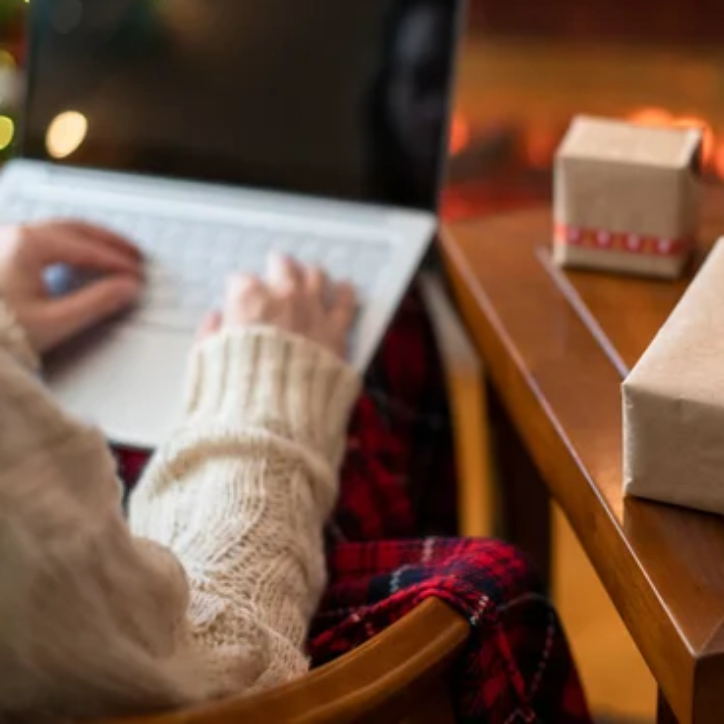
Prompt: Hey, how wide's the sweater sleeve at (252,495)? Give it in m. Tell me briefly.
Response: Roughly 0.12 meters.

Prompt: The laptop keyboard length? Give it in m. Tell me briefly.
Response: Roughly 0.30 meters at its longest.

Prompt: Which has the lower depth value, the laptop keyboard or the sweater sleeve at (252,495)? Tell me briefly.
Response: The closer one is the sweater sleeve.

